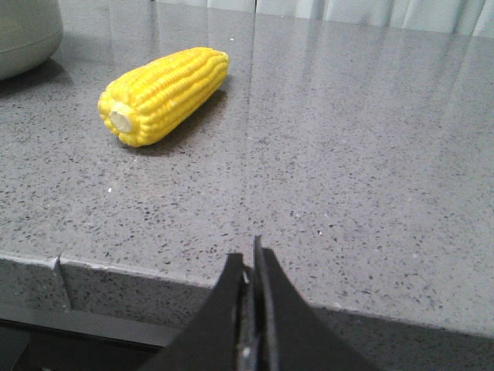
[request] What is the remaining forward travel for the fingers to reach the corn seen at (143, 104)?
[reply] approx. 15.3 cm
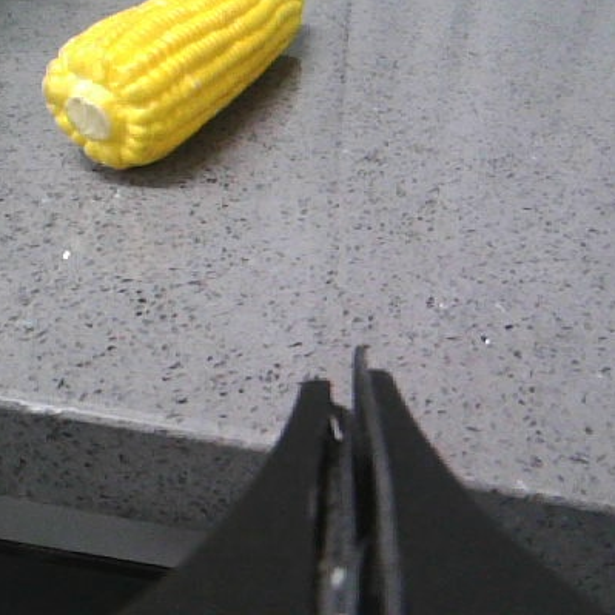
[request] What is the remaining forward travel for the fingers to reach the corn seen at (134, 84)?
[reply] approx. 15.3 cm
